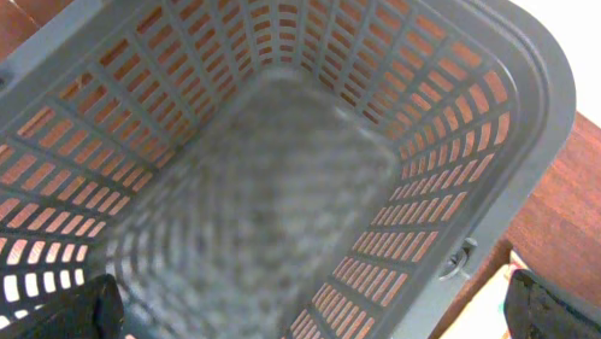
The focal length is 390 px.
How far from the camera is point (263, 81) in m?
0.502

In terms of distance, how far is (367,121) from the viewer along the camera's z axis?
0.494 meters

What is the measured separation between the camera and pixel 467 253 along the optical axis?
7.83 inches

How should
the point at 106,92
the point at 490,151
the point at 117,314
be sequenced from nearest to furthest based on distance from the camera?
the point at 117,314 → the point at 490,151 → the point at 106,92

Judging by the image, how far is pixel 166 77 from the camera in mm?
341

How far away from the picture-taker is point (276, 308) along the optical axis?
0.450 metres

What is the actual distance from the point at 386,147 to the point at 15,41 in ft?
1.638

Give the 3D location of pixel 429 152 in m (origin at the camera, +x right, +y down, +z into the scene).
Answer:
(0.136, -0.018, 0.405)

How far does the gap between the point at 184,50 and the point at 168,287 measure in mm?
267

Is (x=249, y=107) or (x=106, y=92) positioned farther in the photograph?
(x=249, y=107)

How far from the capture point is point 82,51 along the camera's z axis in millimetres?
249

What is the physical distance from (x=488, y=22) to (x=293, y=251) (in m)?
0.321

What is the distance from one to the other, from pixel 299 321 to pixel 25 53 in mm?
340

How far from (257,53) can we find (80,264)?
30.6 cm

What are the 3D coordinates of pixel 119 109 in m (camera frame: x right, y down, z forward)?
(-0.146, -0.049, 0.321)

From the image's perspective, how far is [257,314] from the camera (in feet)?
1.471

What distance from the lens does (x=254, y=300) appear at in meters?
0.451

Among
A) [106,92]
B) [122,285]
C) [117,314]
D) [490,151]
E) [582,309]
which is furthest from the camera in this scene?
[122,285]

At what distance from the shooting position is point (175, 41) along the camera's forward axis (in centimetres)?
33.7

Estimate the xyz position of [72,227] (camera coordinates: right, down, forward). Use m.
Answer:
(-0.241, 0.061, 0.425)

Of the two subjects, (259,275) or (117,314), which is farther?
(259,275)

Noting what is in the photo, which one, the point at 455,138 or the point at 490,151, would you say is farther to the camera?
the point at 455,138

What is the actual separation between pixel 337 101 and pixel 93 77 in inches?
11.73
